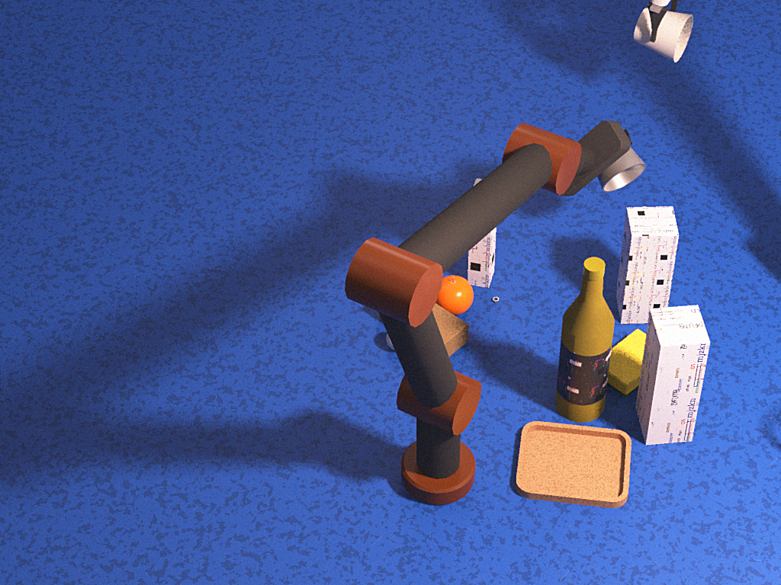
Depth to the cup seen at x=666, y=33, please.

roughly 2.72 metres

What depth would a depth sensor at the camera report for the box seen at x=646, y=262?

roughly 2.55 metres

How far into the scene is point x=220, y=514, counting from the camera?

roughly 2.38 metres

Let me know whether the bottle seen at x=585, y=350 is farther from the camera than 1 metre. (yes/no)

yes

